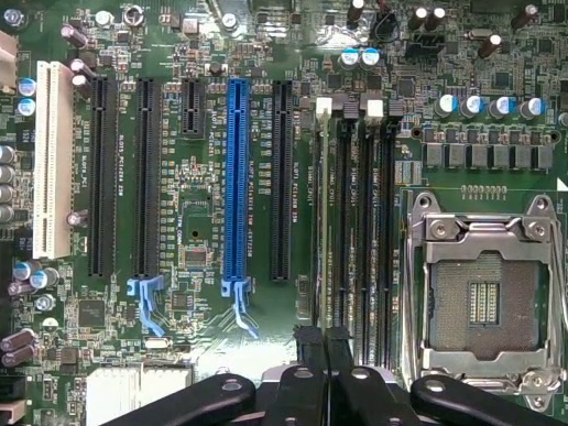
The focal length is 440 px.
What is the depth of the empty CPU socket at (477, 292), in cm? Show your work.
Physical size ~ 7.3 cm
Edges: (409, 290), (563, 296)
Size in pixels = sqrt((563 - 409)**2 + (296 - 290)**2) = 154 px
Depth = focal length * physical size / size in pixels = 440 * 7.3 / 154 = 20.9 cm
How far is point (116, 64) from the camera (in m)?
0.201
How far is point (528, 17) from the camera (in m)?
0.195
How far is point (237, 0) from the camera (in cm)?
20.2
